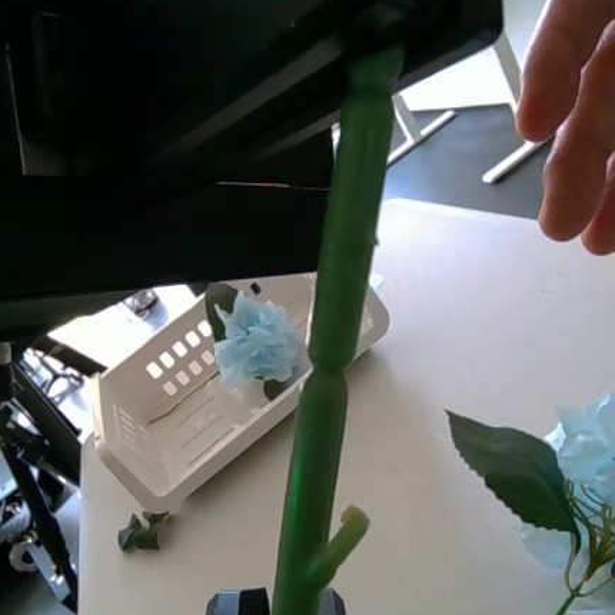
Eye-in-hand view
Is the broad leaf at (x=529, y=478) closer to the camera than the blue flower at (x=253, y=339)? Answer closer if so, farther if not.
closer
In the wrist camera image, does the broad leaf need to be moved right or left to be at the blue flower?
left
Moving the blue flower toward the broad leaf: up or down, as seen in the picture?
down
